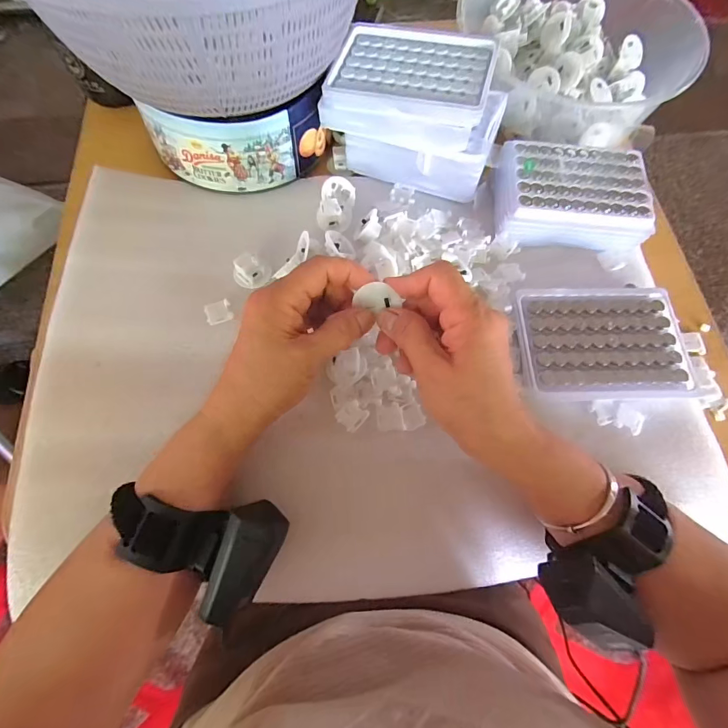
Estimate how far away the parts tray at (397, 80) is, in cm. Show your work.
Edge pixels: (325, 78), (487, 100)
Real span ≈ 14.1 cm
Span in pixels = sqrt((487 - 325)^2 + (100 - 78)^2) = 163 px
Focal length ≈ 400 px
Distance = focal length * real span / span in pixels = 400 * 14.1 / 163 = 34.6 cm
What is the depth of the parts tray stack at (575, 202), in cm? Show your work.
Edge pixels: (493, 190), (654, 203)
Real span ≈ 14.8 cm
Span in pixels = sqrt((654 - 493)^2 + (203 - 190)^2) = 162 px
Distance = focal length * real span / span in pixels = 400 * 14.8 / 162 = 36.5 cm
